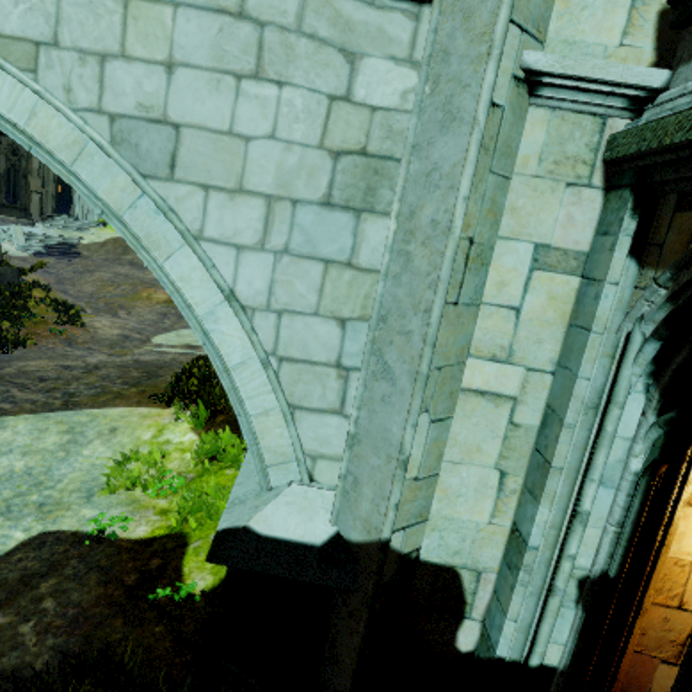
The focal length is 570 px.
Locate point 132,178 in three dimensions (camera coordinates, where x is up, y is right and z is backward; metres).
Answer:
(1.34, -1.73, -4.43)

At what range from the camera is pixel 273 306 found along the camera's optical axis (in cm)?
472

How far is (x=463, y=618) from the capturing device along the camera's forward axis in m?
5.05

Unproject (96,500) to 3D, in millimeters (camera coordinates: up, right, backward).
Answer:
(-2211, -3578, -7697)

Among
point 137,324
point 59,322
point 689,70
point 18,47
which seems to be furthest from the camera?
point 137,324

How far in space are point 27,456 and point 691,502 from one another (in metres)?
8.80

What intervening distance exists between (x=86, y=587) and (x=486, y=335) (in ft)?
16.5

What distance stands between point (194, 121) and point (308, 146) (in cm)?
92

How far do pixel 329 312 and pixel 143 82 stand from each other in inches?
91.6

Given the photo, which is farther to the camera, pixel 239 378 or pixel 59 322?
pixel 59 322

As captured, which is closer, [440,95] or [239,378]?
[440,95]

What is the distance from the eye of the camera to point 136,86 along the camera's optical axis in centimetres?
436

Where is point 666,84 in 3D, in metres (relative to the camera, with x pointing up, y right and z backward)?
(1.72, 2.07, -4.09)

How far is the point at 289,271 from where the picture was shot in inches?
184

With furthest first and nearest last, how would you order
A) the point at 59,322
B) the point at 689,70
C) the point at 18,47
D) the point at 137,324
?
the point at 137,324 > the point at 59,322 > the point at 18,47 > the point at 689,70

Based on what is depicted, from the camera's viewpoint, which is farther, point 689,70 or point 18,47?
point 18,47

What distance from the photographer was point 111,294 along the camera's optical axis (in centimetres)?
2421

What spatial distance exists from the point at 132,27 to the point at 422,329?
3192mm

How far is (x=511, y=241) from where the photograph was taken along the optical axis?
4.43m

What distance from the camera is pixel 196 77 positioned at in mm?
4366

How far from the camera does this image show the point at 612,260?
4.09 metres

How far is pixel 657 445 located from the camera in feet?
13.1

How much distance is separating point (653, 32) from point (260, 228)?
9.89 ft
